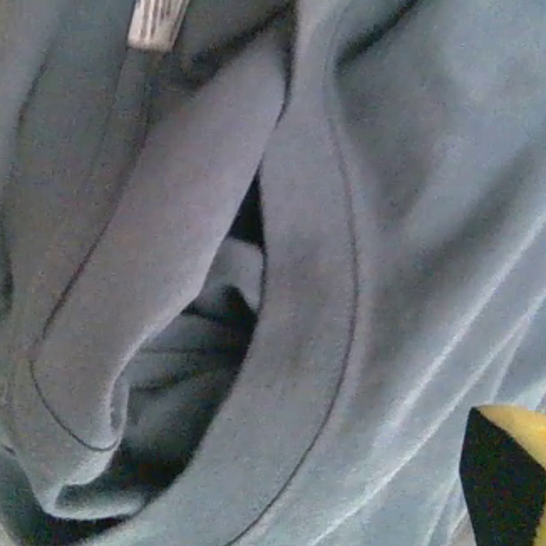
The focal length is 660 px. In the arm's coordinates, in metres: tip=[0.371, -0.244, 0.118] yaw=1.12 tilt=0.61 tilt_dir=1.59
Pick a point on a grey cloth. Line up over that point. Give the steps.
Grey cloth: pixel (203, 355)
Where the gripper would land: (40, 282)
Error right in the image ≈ 0.043 m
Error up in the image ≈ -0.028 m
Image right, in the arm's axes = (cos(yaw), sin(yaw)) = (cos(1.12), sin(1.12)) = (0.436, 0.900)
Image up, in the arm's axes = (-sin(yaw), cos(yaw)) = (-0.900, 0.436)
Move = error right × image right + error up × image up = 0.043 × (0.436, 0.900) + (-0.028) × (-0.900, 0.436) = (0.044, 0.026) m
Target = tip + move = (0.371, -0.244) + (0.044, 0.026) = (0.415, -0.218) m
Length of the move = √(0.044² + 0.026²) = 0.051 m
Lined up before moving (within 0.02 m)? 0.051 ≥ 0.02, so no
